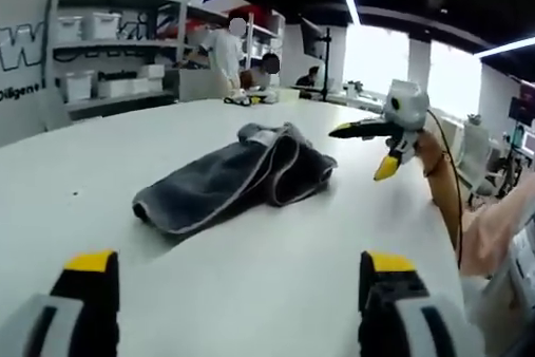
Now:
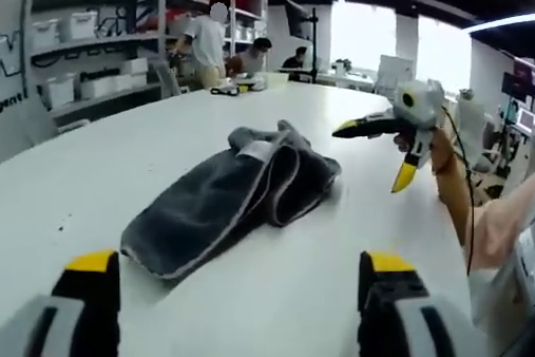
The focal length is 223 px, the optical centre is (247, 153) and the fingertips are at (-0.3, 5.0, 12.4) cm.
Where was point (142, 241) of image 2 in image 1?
[154, 202]
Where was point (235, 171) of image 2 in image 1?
[241, 153]
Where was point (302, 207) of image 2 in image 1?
[299, 193]
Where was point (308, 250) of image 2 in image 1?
[305, 232]
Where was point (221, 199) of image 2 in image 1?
[226, 176]
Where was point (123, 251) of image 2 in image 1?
[137, 206]
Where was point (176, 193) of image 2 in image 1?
[186, 172]
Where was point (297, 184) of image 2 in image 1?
[295, 169]
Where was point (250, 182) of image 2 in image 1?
[254, 162]
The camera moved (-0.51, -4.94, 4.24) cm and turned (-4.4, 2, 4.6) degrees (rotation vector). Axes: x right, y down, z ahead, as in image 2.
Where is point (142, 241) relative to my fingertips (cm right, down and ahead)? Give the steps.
In image 1: (154, 202)
Lens distortion: too large to triangulate
Depth ≈ 22.2 cm
Right of the camera ≈ -12.0 cm
Down from the camera ≈ 10.1 cm
Offset = (right, down, depth) − fingertips = (-12.0, 10.1, 22.2) − (-0.3, 5.0, 12.4) = (-11.7, 5.1, 9.8) cm
Between the fingers? no
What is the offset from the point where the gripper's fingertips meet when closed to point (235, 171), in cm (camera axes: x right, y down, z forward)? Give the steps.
In image 1: (241, 153)
Lens distortion: small
Corrected for the turn = (241, 153) rotated by (4.4, -2, -4.6) degrees = (233, 137)
Parallax in y = 137 − 171 = -34 px
Pixels from centre = 137 − 153 = -16 px
Depth = (focal length × move down − pixels from centre × move ahead) / parallax = (223 × (-4.94) − (-16) × 4.24) / (-34) = (-1101.62 − (-67.84)) / (-34) = -1033.78 / (-34) = 30.4 cm
Right of the camera = (x − centre x) × depth / focal length = (235 − 247) × 30.4 / 223 = -1.6 cm
Down from the camera = (y − centre y) × depth / focal length = (171 − 153) × 30.4 / 223 = 2.5 cm
Offset = (right, down, depth) − fingertips = (-1.6, 2.5, 30.4) − (-0.3, 5.0, 12.4) = (-1.3, -2.5, 18.0) cm
Between the fingers? no
